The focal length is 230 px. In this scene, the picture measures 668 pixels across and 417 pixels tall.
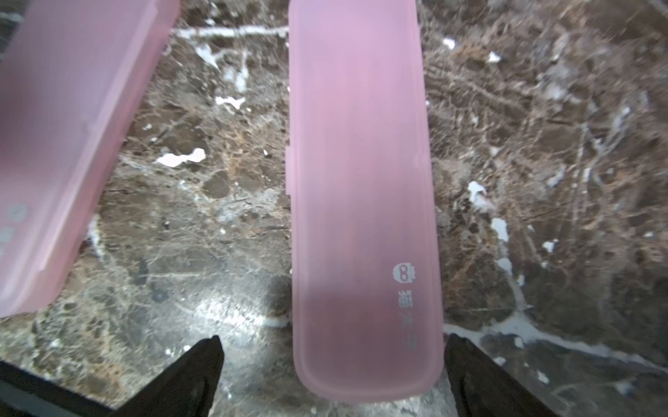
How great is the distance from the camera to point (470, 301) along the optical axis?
0.426ft

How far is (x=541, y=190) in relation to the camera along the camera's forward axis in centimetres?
13.5

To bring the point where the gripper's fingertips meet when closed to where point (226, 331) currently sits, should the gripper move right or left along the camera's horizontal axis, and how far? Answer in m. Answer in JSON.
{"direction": "left", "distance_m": 0.060}

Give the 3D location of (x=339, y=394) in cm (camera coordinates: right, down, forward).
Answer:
(0.5, 9.1, 12.5)

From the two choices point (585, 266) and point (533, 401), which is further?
point (585, 266)

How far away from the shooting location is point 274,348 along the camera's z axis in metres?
0.131

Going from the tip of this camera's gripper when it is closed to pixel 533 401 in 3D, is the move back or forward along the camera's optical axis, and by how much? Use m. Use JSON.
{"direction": "back", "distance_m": 0.034}

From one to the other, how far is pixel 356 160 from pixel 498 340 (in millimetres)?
122

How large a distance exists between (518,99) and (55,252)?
288 mm

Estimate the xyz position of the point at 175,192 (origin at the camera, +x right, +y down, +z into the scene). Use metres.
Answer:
(-0.095, -0.011, 0.144)

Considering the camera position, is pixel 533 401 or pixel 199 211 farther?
pixel 199 211

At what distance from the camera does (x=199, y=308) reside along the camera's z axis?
0.136 m

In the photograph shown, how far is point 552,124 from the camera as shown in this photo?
0.455 ft

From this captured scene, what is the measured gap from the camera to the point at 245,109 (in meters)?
0.148

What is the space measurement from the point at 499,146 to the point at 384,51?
0.088m

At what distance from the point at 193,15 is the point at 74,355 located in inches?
8.23

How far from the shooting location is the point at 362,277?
0.132 m

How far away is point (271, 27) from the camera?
0.502 feet

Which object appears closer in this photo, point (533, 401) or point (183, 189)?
point (533, 401)

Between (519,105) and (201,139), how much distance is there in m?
0.196

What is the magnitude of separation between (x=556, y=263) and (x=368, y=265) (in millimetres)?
105

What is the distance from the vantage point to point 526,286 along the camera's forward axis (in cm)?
13.0

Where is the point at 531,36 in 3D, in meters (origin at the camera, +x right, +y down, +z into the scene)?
(0.125, -0.102, 0.145)

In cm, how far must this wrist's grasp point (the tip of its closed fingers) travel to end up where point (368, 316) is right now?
4.0

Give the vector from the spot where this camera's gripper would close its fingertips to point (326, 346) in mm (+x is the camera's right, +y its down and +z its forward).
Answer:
(-3, 18, 34)
